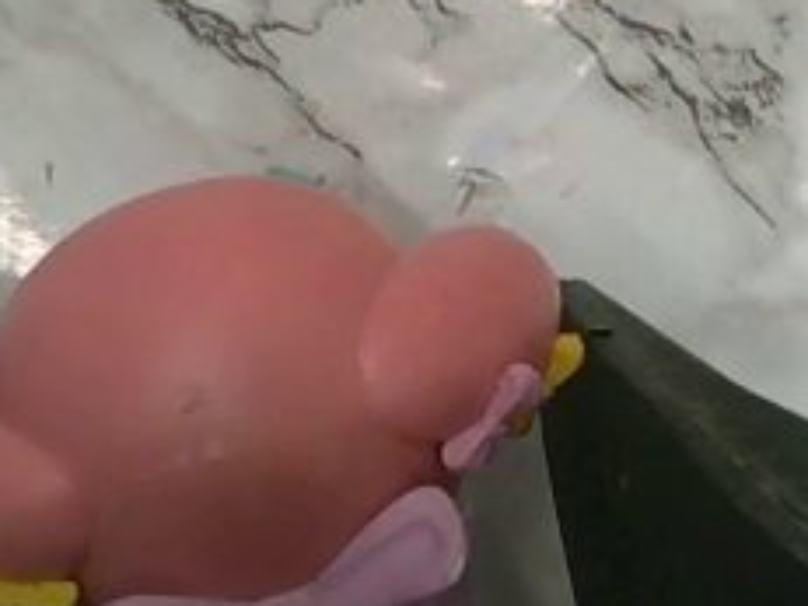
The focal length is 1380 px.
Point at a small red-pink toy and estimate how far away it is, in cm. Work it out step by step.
Position in the image: (246, 394)
Opposite edges: (4, 316), (465, 544)
Apparent size = √((465 - 4)² + (544 - 316)²) = 514 px
True size ≈ 4.1 cm
Depth = focal length × true size / apparent size = 1380 × 4.1 / 514 = 11.0 cm
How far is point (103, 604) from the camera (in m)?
0.11
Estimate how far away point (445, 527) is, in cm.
10.2
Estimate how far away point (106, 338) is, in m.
0.11
